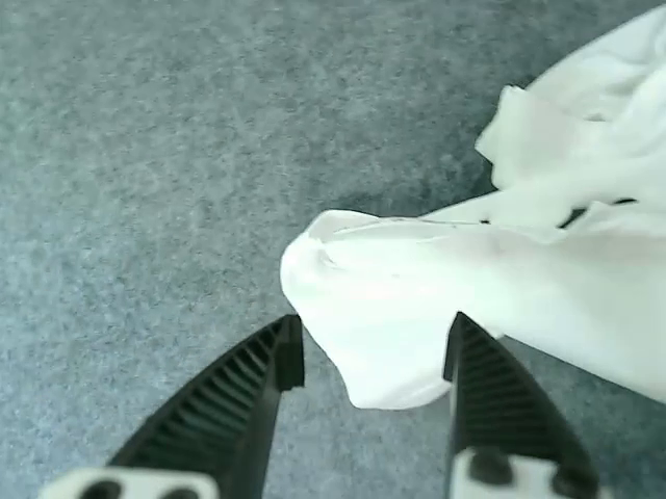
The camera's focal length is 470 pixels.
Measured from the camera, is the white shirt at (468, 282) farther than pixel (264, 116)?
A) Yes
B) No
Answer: B)
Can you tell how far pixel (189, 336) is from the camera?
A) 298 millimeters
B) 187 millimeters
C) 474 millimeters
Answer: A)
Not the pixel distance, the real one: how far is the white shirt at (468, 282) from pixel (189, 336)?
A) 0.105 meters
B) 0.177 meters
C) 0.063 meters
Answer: B)
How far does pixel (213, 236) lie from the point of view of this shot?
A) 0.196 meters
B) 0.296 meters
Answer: B)
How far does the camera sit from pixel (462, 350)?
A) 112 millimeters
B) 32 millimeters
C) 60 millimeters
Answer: A)
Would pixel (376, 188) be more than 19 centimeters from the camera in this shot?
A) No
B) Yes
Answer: B)
